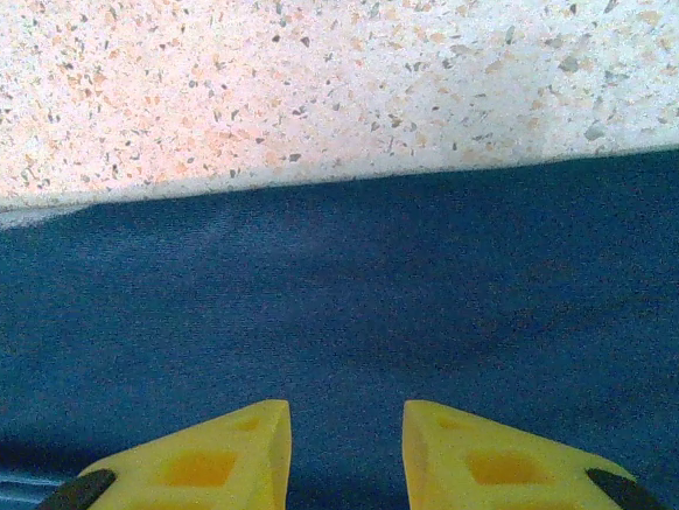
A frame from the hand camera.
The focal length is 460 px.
<question>Can you measure point (119,414) to the spot seen at (371,283)?</question>
<answer>about 12.0 centimetres</answer>
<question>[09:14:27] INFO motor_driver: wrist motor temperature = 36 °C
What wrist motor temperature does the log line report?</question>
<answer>36 °C</answer>
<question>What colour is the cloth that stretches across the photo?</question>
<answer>The cloth is dark blue.</answer>
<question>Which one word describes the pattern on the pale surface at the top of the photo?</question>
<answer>Speckled</answer>
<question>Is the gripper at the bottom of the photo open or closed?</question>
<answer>It is open</answer>
